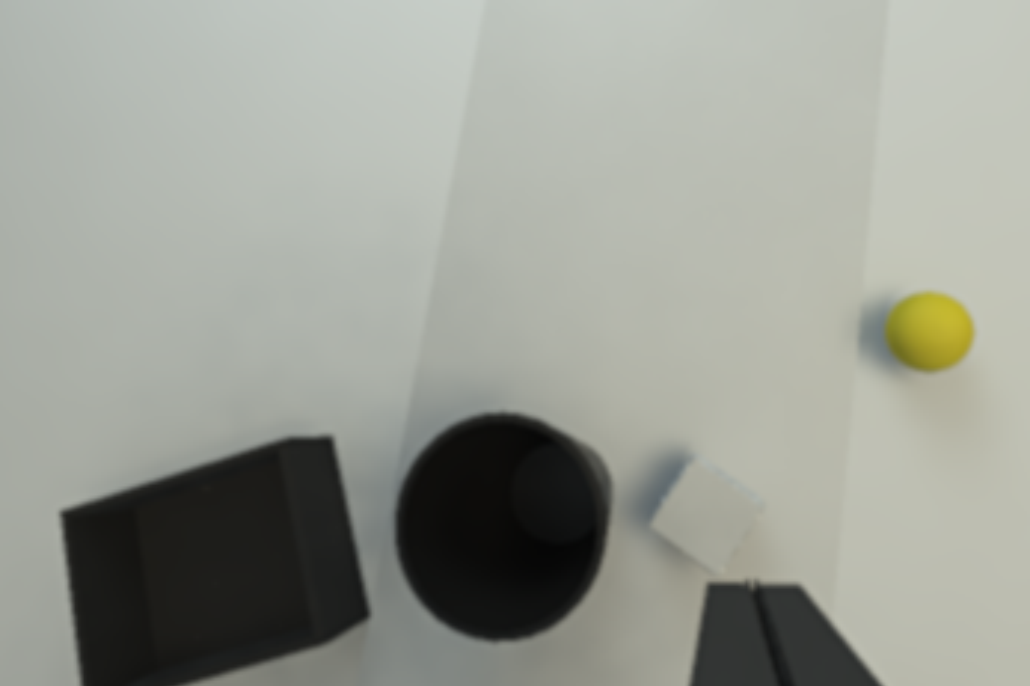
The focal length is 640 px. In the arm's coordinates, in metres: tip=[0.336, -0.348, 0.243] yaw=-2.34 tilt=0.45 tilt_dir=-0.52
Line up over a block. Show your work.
Block: pixel (707, 515)
Going straight down, the gripper lands at: (720, 498)
Gap right in the image ≈ -0.005 m
Gap up in the image ≈ -0.006 m
Image right, in the arm's axes = (cos(yaw), sin(yaw)) = (cos(-2.34), sin(-2.34)) = (-0.696, -0.718)
Image up, in the arm's axes = (-sin(yaw), cos(yaw)) = (0.718, -0.696)
Move = gap right · image right + gap up · image up = -0.005 · (-0.696, -0.718) + (-0.006) · (0.718, -0.696) = (-0.001, 0.008) m
Goal = tip + move = (0.336, -0.348) + (-0.001, 0.008) = (0.335, -0.340) m
Distance to move = √((-0.001)² + 0.008²) = 0.008 m
Lined up to begin with (within 0.02 m)? 0.008 < 0.02, so yes
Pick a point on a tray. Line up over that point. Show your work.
Tray: pixel (212, 571)
Going straight down, the gripper lands at: (720, 498)
Gap right in the image ≈ -0.246 m
Gap up in the image ≈ -0.045 m
Image right, in the arm's axes = (cos(yaw), sin(yaw)) = (cos(-2.34), sin(-2.34)) = (-0.696, -0.718)
Image up, in the arm's axes = (-sin(yaw), cos(yaw)) = (0.718, -0.696)
Move = gap right · image right + gap up · image up = -0.246 · (-0.696, -0.718) + (-0.045) · (0.718, -0.696) = (0.139, 0.208) m
Goal = tip + move = (0.336, -0.348) + (0.139, 0.208) = (0.475, -0.140) m
Distance to move = √(0.139² + 0.208²) = 0.250 m
Lined up to begin with (within 0.02 m)? 0.250 ≥ 0.02, so no
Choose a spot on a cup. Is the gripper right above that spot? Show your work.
Cup: pixel (503, 527)
Going straight down, the gripper lands at: (720, 498)
Gap right in the image ≈ -0.094 m
Gap up in the image ≈ -0.015 m
Image right, in the arm's axes = (cos(yaw), sin(yaw)) = (cos(-2.34), sin(-2.34)) = (-0.696, -0.718)
Image up, in the arm's axes = (-sin(yaw), cos(yaw)) = (0.718, -0.696)
Move = gap right · image right + gap up · image up = -0.094 · (-0.696, -0.718) + (-0.015) · (0.718, -0.696) = (0.055, 0.078) m
Goal = tip + move = (0.336, -0.348) + (0.055, 0.078) = (0.391, -0.270) m
Distance to move = √(0.055² + 0.078²) = 0.095 m
Lined up (within 0.02 m)? 0.095 ≥ 0.02, so no
